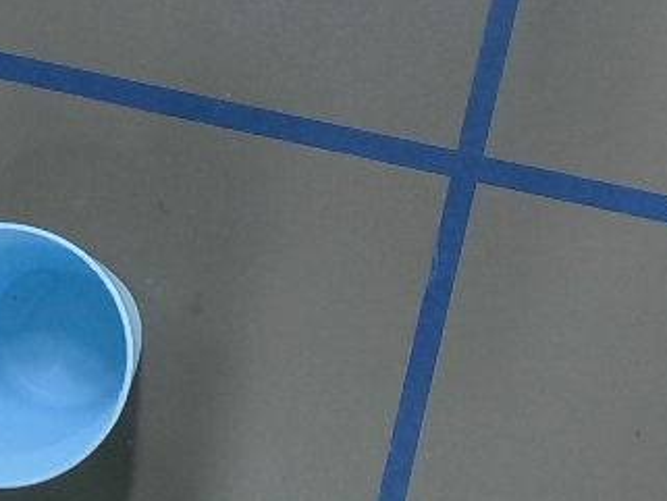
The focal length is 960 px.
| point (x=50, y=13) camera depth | 14 inches |
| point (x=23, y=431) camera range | 13 inches |
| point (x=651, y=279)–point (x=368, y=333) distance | 4 inches |
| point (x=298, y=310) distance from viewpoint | 14 inches |
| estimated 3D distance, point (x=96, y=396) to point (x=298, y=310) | 3 inches |
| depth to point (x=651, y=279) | 15 inches |
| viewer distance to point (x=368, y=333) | 14 inches |
